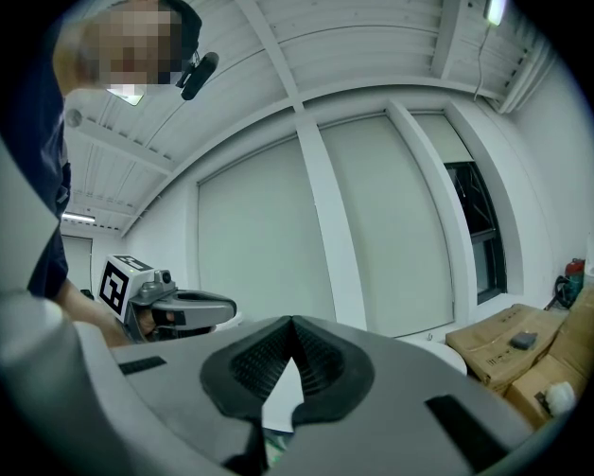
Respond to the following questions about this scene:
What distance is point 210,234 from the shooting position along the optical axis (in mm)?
1441

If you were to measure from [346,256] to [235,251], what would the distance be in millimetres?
991

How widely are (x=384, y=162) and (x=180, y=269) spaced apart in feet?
7.54

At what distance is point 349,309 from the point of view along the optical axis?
85.7 centimetres

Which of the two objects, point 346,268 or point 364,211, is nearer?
point 346,268

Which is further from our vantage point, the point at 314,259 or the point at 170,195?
the point at 170,195

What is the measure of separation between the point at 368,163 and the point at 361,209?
42.6 cm

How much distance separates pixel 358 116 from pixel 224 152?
143.4 centimetres

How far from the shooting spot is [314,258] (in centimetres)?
108.4

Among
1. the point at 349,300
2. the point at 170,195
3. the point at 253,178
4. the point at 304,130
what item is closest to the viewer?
the point at 349,300

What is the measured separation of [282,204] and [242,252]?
568 mm

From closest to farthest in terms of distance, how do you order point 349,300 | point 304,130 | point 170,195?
point 349,300 → point 304,130 → point 170,195

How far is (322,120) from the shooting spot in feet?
3.82

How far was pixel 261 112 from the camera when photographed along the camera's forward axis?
3.529ft

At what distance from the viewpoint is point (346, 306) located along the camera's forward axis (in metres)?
0.87

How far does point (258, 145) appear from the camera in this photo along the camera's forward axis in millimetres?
1336

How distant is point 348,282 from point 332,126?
4.701ft

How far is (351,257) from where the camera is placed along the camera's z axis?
2.958 feet

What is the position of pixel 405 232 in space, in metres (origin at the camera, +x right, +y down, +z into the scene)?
(0.808, -0.046, 0.925)

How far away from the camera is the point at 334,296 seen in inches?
35.22

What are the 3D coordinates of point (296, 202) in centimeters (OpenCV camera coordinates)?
(-0.4, -29.4, 118.5)

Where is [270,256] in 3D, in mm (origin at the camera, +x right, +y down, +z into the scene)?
(-228, 160, 1192)
